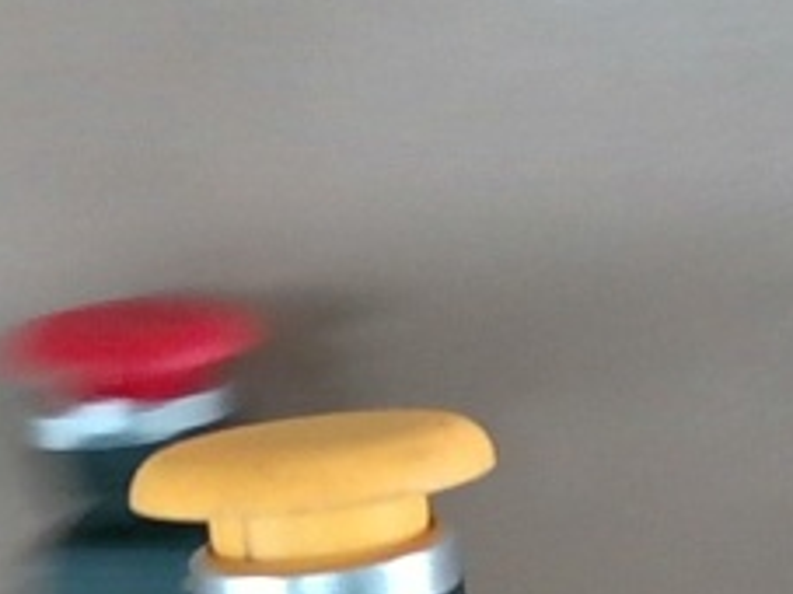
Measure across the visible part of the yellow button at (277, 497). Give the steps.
True size ≈ 3.7 cm
Opposite edges: (146, 514), (482, 472)
Size in the image = √((482 - 146)² + (514 - 472)²) = 339 px
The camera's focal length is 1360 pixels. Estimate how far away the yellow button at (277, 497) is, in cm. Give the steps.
Depth = focal length × true size / size in the image = 1360 × 3.7 / 339 = 14.8 cm
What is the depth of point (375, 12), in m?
0.234
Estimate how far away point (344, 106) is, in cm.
23.8
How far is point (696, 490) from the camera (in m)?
0.247
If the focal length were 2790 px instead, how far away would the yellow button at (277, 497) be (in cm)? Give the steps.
Depth = focal length × true size / size in the image = 2790 × 3.7 / 339 = 30.5 cm
